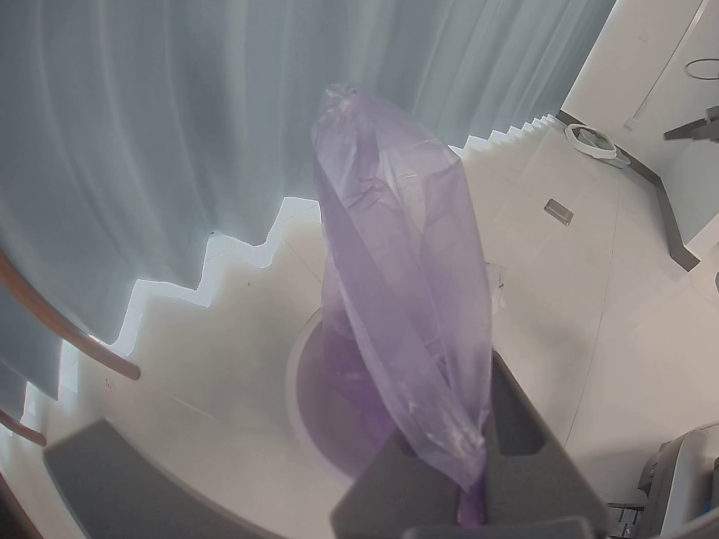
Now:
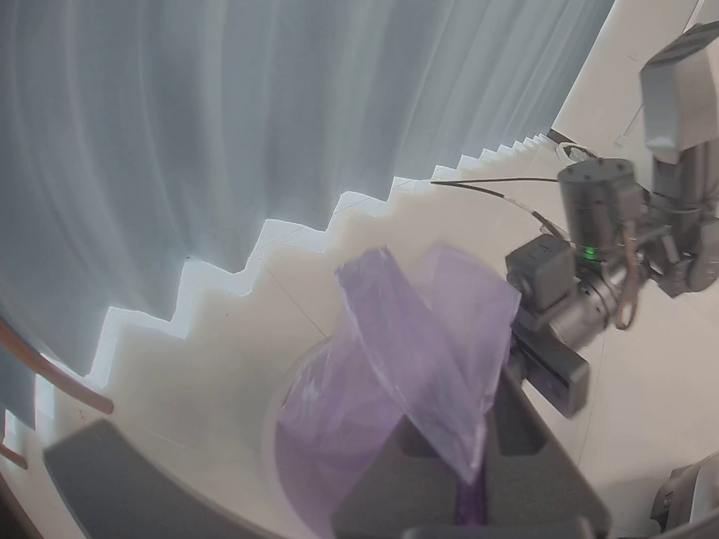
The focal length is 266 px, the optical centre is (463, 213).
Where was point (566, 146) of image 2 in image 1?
[575, 128]
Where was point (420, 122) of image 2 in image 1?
[428, 104]
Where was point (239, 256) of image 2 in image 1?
[260, 230]
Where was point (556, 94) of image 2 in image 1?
[565, 76]
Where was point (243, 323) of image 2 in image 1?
[264, 292]
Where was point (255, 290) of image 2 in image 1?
[275, 262]
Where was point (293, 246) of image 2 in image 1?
[310, 222]
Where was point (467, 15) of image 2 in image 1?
[473, 1]
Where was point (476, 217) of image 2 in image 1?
[483, 196]
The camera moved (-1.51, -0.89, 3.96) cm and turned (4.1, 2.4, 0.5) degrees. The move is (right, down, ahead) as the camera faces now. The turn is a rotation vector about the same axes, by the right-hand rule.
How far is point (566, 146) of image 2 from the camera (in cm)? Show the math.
Match in image 1: (575, 128)
Lens distortion: too large to triangulate
Estimated depth ≈ 197.4 cm
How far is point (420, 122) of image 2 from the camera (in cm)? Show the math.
Match in image 1: (428, 104)
Lens distortion: small
Corrected for the turn = (428, 104) rotated by (-4.1, -2.4, -0.5) degrees = (417, 125)
Shift in x = 417 − 420 = -3 px, too small to triangulate
Estimated depth ≈ 72.5 cm
